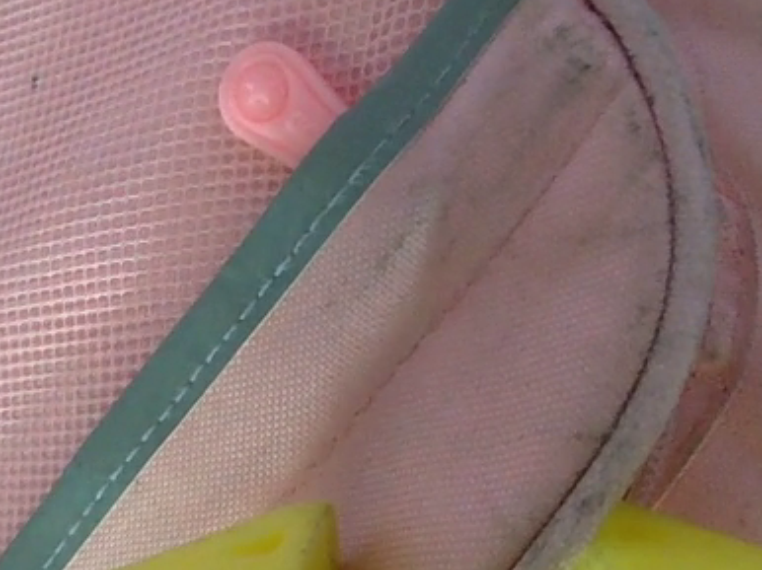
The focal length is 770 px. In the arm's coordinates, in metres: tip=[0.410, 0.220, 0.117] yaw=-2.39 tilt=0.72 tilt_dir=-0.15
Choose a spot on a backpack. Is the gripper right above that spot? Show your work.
Backpack: at (91, 251)
Going straight down, the gripper lands at: (446, 532)
Offset right in the picture ≈ -0.047 m
Offset up in the picture ≈ 0.036 m
Picture right, in the arm's axes = (cos(yaw), sin(yaw)) = (cos(-2.39), sin(-2.39)) = (-0.731, -0.683)
Picture up, in the arm's axes = (-sin(yaw), cos(yaw)) = (0.683, -0.731)
Move = offset right × picture right + offset up × picture up = -0.047 × (-0.731, -0.683) + 0.036 × (0.683, -0.731) = (0.059, 0.006) m
New position = tip + move = (0.410, 0.220) + (0.059, 0.006) = (0.469, 0.226) m
Distance to move = √(0.059² + 0.006²) = 0.059 m
Lined up (within 0.02 m)? 0.059 ≥ 0.02, so no
